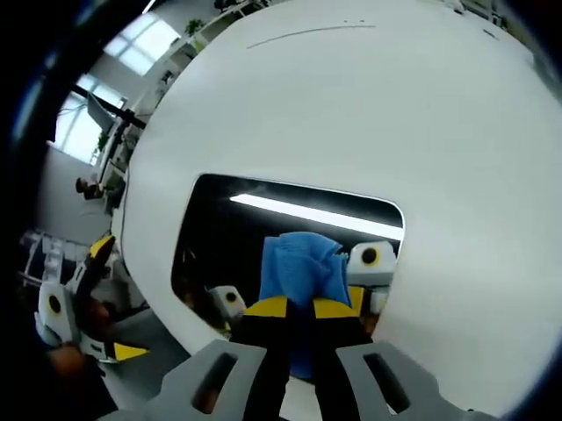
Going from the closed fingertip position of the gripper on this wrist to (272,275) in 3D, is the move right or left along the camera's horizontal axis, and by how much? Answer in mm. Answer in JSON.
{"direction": "left", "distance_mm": 23}

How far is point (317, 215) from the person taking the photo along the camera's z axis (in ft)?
0.455

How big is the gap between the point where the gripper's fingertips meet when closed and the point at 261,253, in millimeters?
49

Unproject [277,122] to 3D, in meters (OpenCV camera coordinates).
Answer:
(-0.015, -0.100, 0.186)

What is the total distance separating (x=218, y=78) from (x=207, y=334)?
0.453 meters

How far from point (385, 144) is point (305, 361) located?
0.565 feet

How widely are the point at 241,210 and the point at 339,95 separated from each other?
15.8 cm

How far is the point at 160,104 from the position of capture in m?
0.479

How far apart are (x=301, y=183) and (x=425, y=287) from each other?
0.427 ft

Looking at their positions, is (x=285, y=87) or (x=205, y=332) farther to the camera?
(x=285, y=87)

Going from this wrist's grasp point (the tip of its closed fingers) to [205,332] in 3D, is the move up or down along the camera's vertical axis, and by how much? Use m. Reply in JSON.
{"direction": "down", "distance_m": 0.082}

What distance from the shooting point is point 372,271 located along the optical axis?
108mm

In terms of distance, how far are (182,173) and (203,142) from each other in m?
0.057

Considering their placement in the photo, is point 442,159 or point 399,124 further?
point 399,124

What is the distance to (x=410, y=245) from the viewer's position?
111mm

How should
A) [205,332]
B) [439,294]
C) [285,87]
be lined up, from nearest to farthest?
[439,294]
[205,332]
[285,87]

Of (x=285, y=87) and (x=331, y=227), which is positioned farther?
(x=285, y=87)

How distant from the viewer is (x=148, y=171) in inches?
12.56

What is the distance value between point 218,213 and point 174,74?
4.839m

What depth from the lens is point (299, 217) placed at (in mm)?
144

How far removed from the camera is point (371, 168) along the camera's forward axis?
13.5cm

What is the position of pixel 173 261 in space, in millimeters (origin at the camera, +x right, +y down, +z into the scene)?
(-155, 63, 200)

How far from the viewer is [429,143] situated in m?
0.118

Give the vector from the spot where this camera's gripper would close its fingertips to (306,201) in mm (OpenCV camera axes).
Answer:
(0, -65, 17)

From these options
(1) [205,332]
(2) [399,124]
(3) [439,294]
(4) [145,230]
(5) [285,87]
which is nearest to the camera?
(3) [439,294]

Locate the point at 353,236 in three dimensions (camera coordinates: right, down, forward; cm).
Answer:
(4.3, 1.6, 12.4)

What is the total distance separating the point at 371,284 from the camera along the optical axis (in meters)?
0.108
